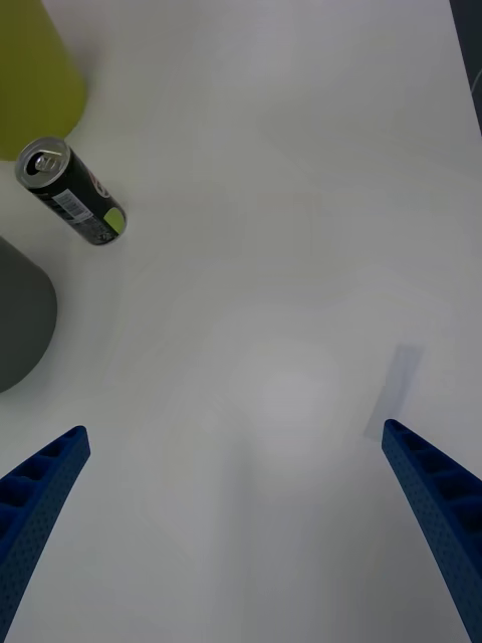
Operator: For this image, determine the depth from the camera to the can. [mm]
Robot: 341 mm
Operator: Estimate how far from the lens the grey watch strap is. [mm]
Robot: No grey watch strap in this image
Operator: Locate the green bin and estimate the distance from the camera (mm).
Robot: (35, 70), 411 mm
